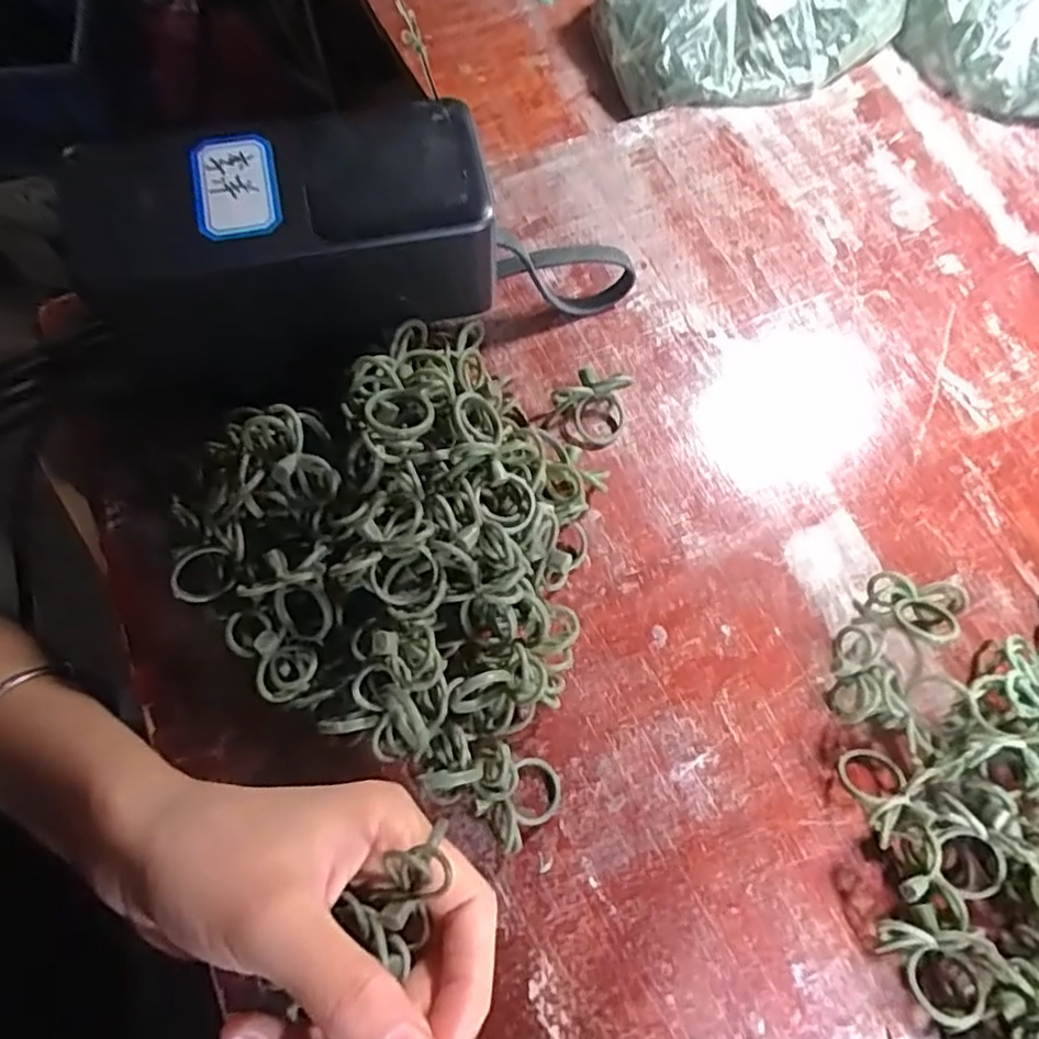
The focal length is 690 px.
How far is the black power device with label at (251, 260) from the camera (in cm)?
22.8
